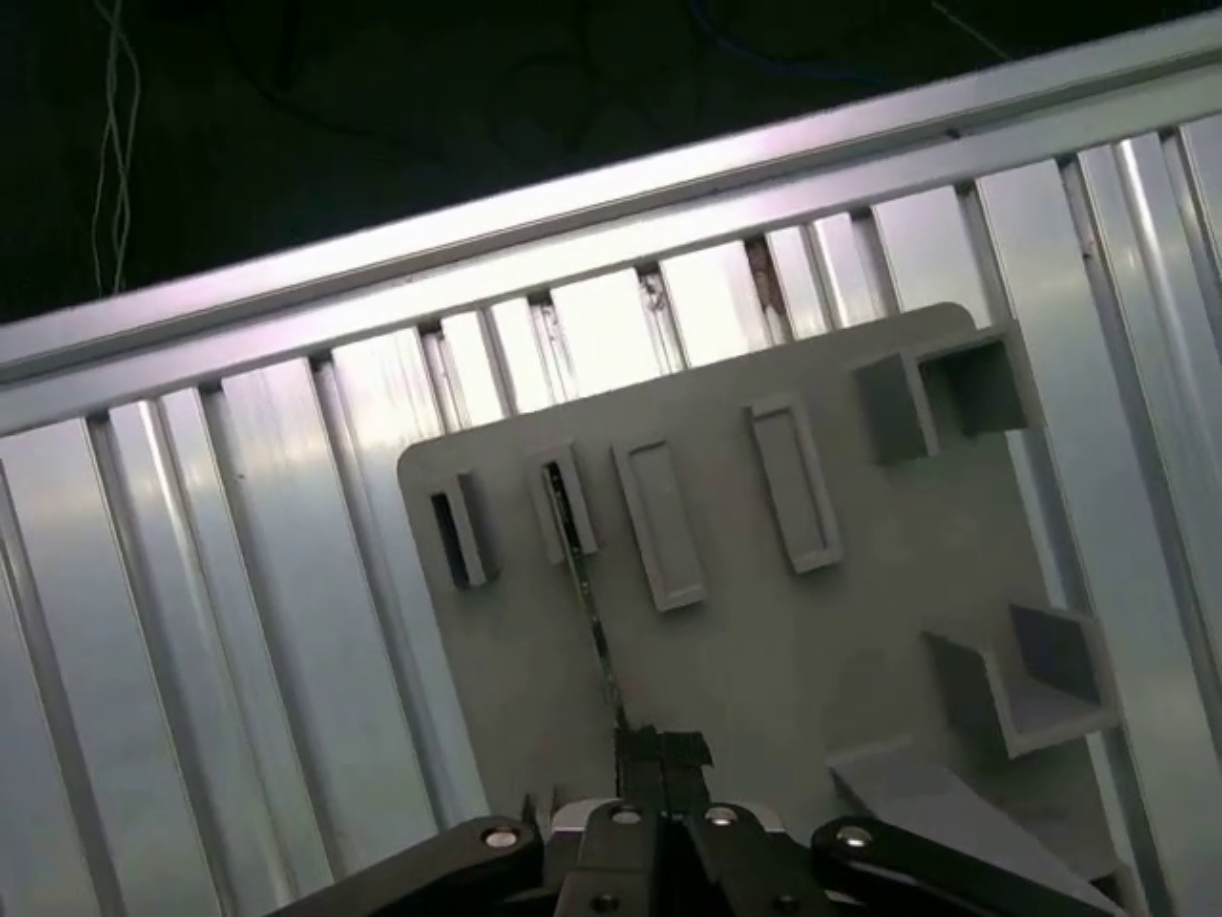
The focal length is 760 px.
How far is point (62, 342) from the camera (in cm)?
25.9
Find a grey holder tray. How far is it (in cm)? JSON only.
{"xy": [804, 535], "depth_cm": 25.1}
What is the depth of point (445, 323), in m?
0.27
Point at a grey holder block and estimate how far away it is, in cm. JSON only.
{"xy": [1041, 702], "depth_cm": 24.1}
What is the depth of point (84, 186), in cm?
108.4
